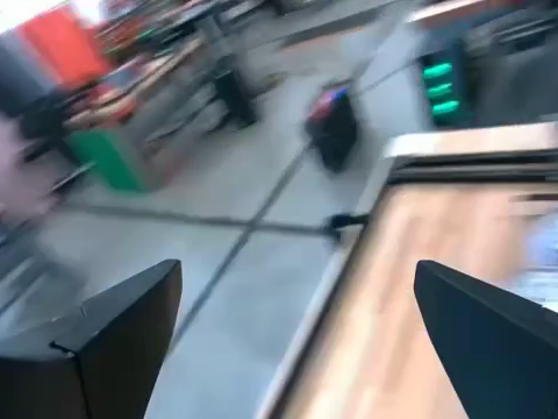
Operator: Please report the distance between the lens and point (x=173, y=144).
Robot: about 413.9 centimeters
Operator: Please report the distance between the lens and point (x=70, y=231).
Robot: about 384.7 centimeters
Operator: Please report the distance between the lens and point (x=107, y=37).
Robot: about 359.6 centimeters
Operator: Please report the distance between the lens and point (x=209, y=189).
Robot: about 317.3 centimeters
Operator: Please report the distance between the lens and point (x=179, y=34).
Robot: about 404.9 centimeters
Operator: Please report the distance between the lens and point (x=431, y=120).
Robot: about 226.3 centimeters
